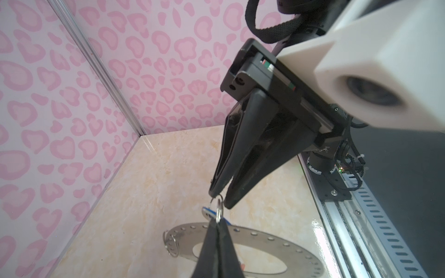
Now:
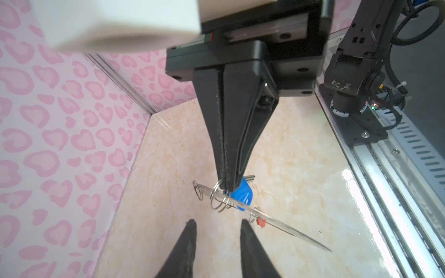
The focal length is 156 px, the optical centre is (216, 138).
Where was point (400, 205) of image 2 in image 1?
[362, 263]
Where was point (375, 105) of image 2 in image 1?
[342, 168]
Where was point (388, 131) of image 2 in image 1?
[351, 193]
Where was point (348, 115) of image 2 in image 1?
[320, 172]
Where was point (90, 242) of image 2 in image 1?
[31, 269]
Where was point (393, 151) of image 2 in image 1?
[356, 212]
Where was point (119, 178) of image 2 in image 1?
[89, 196]
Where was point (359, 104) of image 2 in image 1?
[330, 165]
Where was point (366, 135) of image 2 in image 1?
[335, 194]
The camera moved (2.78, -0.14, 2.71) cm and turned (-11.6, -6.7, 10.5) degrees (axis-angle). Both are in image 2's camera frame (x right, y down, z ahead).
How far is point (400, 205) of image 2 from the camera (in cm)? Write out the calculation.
In image 1: (362, 263)
Lens distortion: small, but non-square pixels can throw off triangulation
Estimated depth ≈ 27.1 cm
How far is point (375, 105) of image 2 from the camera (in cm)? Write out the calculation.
In image 1: (342, 168)
Lens distortion: small
With the camera's turn undone = (342, 168) rotated by (11.6, 6.7, -10.5) degrees = (376, 110)
Shift in y = 110 − 105 = 5 px, too small to triangulate
Estimated depth ≈ 36.4 cm
